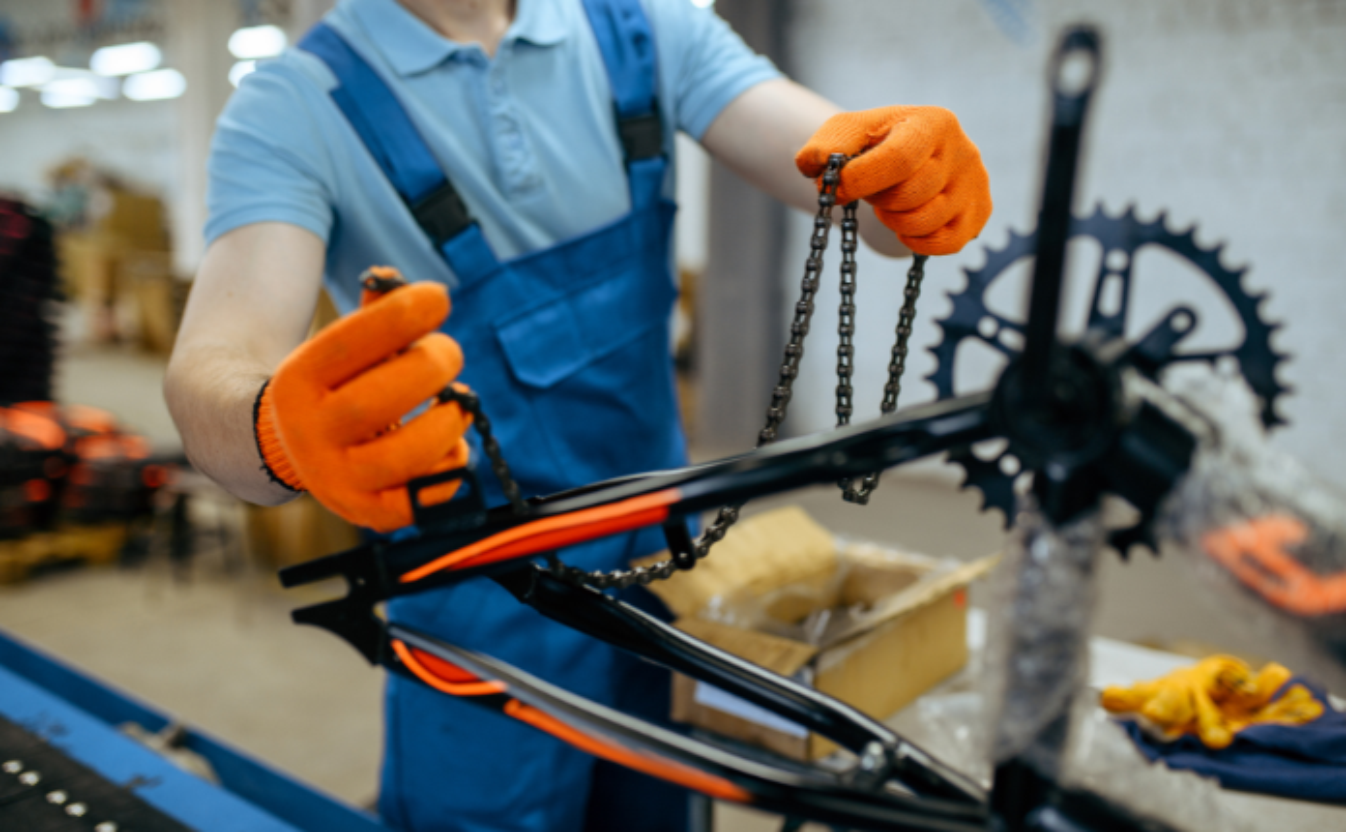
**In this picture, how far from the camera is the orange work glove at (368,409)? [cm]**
71.4 centimetres from the camera.

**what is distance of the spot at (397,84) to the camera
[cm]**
It's about 112.1 centimetres away.

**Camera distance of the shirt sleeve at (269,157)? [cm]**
Around 102.8 centimetres.

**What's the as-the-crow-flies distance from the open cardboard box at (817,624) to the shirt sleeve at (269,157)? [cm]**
About 77.2 centimetres.

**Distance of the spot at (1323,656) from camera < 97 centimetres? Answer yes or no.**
yes

